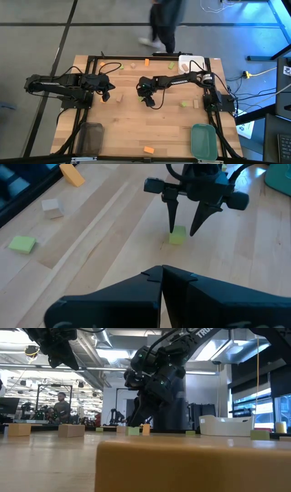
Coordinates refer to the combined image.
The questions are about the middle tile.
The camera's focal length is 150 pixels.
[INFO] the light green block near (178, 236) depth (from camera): 331 mm
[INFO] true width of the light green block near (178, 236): 38 mm
